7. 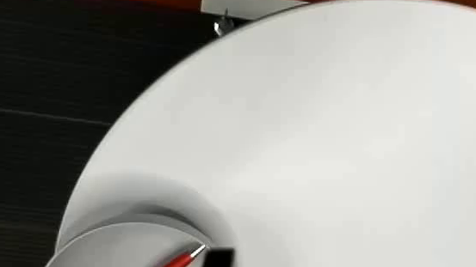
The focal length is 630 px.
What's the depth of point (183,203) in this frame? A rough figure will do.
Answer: about 57cm
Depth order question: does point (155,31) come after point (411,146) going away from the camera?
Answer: yes
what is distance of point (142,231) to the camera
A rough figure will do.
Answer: about 56cm
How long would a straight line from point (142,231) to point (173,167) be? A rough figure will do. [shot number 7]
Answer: about 6cm
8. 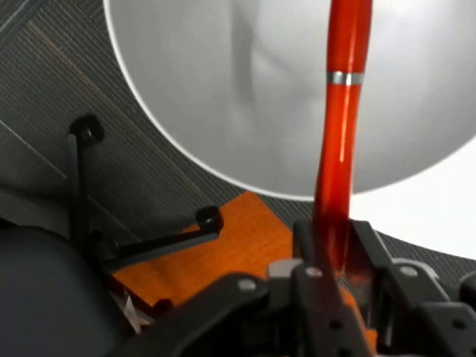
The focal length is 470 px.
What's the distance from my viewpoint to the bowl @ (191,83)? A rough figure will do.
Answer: about 22cm
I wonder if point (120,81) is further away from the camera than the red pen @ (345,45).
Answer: yes
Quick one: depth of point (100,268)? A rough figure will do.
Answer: about 107cm
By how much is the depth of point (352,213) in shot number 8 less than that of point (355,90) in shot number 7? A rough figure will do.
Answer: 23cm
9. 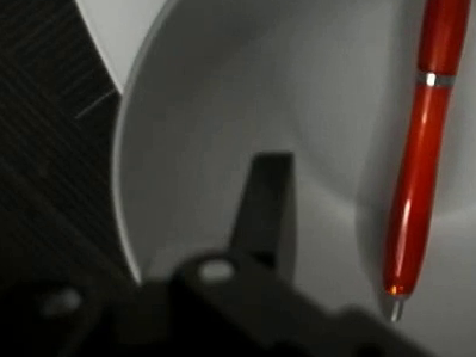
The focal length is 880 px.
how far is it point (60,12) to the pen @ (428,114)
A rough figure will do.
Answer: about 86cm
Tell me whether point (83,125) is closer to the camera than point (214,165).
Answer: no
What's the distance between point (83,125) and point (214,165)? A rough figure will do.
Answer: about 89cm
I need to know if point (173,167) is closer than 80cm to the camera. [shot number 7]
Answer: yes
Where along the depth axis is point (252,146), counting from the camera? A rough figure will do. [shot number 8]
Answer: about 23cm
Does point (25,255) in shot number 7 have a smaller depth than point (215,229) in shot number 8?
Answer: no
